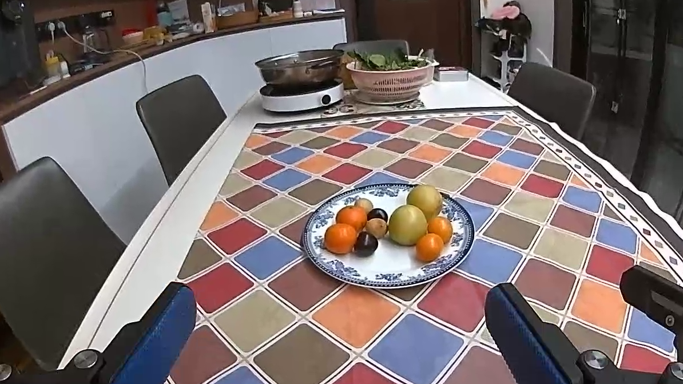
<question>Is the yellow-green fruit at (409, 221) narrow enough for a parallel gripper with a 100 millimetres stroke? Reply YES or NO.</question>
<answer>YES</answer>
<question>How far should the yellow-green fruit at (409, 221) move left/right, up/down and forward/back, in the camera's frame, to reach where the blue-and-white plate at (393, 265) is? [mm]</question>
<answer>20 left, then 50 down, then 15 back</answer>
